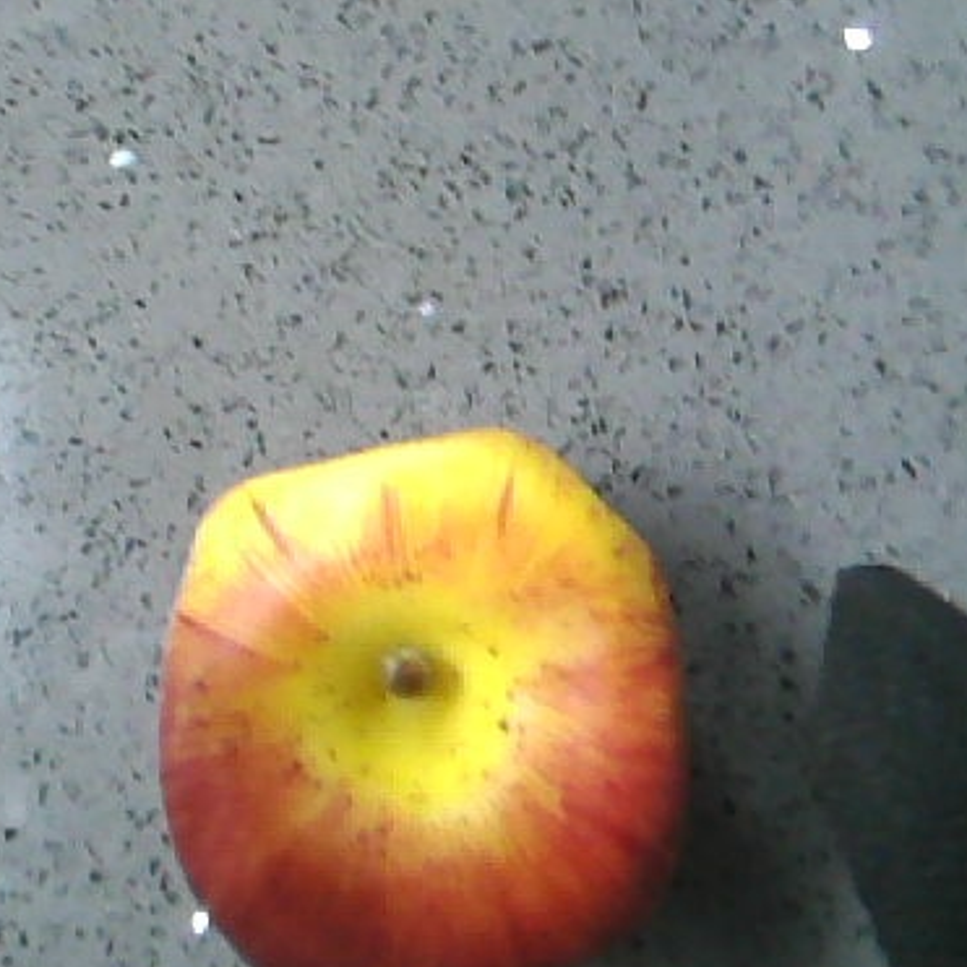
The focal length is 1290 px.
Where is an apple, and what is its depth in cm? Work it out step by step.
Position in the image: (426, 715)
Edges: (159, 736), (681, 698)
Size in the image = sqrt((681 - 159)^2 + (736 - 698)^2) = 523 px
Physical size: about 5.9 cm
Distance from the camera = focal length * physical size / size in the image = 1290 * 5.9 / 523 = 14.6 cm
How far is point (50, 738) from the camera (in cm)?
20.7
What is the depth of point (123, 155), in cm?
23.8
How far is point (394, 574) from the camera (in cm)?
14.8
